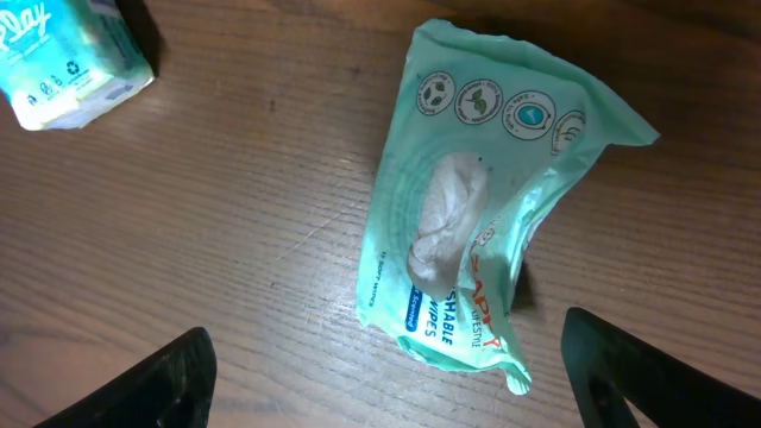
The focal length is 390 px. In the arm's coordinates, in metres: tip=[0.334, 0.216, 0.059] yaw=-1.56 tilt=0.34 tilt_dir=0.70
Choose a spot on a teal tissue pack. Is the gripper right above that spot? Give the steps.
Teal tissue pack: at (75, 67)
Spot straight below the gripper: (400, 301)
Error right in the image: about -0.125 m
Error up in the image: about 0.080 m
Image right, in the arm's axes = (cos(yaw), sin(yaw)) = (cos(-1.56), sin(-1.56)) = (0.011, -1.000)
Image up, in the arm's axes = (-sin(yaw), cos(yaw)) = (1.000, 0.011)
Move = error right * image right + error up * image up = -0.125 * (0.011, -1.000) + 0.080 * (1.000, 0.011) = (0.079, 0.126) m
New position = tip + move = (0.334, 0.216) + (0.079, 0.126) = (0.413, 0.342) m
Distance to move = sqrt(0.079^2 + 0.126^2) = 0.149 m
Lined up (within 0.02 m)? 0.149 >= 0.02, so no
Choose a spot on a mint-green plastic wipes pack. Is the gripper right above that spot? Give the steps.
Mint-green plastic wipes pack: at (508, 120)
Spot straight below the gripper: (400, 301)
Error right in the image: about 0.031 m
Error up in the image: about 0.058 m
Image right, in the arm's axes = (cos(yaw), sin(yaw)) = (cos(-1.56), sin(-1.56)) = (0.011, -1.000)
Image up, in the arm's axes = (-sin(yaw), cos(yaw)) = (1.000, 0.011)
Move = error right * image right + error up * image up = 0.031 * (0.011, -1.000) + 0.058 * (1.000, 0.011) = (0.058, -0.030) m
New position = tip + move = (0.334, 0.216) + (0.058, -0.030) = (0.392, 0.186) m
Distance to move = sqrt(0.058^2 + (-0.030)^2) = 0.065 m
Lined up (within 0.02 m)? 0.065 >= 0.02, so no
